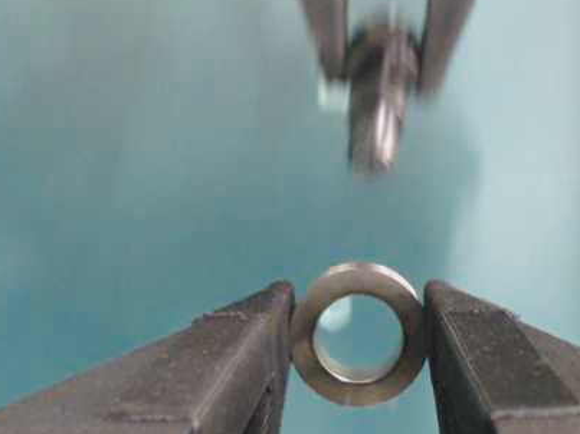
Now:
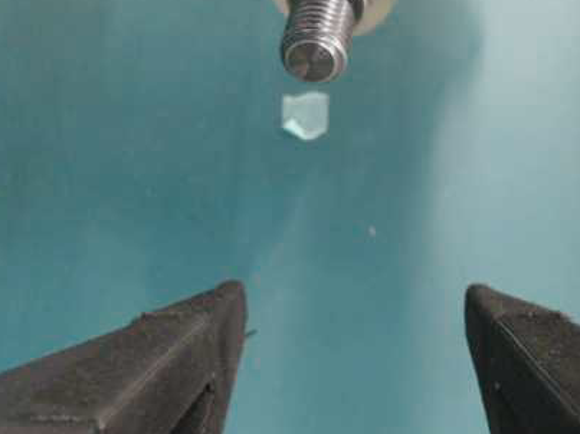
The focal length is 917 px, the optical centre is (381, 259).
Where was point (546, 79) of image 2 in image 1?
[549, 241]
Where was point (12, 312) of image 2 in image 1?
out of view
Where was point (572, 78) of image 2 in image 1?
[571, 239]
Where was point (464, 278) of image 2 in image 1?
hidden
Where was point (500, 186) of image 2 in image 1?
hidden
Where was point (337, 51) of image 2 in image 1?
moved
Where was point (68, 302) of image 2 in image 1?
out of view
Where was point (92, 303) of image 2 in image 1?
out of view
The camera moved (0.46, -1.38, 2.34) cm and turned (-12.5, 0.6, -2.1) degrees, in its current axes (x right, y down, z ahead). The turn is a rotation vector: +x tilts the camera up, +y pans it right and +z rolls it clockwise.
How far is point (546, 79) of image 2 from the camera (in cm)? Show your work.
Match in image 1: (549, 241)
Lens distortion: small
Without the rotation = (549, 241) rotated by (12.5, -0.6, 2.1) degrees = (548, 43)
Disparity in y = 43 - 79 = -36 px
Pixels from centre = 43 - 259 = -216 px
Depth = (focal length · move down - pixels from centre · move ahead) / disparity = (917 · (-1.38) - (-216) · 2.34) / (-36) = (-1265.46 - (-505.44)) / (-36) = -760.02 / (-36) = 21.1 cm
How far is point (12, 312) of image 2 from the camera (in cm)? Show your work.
Match in image 1: out of view, so can't triangulate
Estimated depth ≈ 18.5 cm
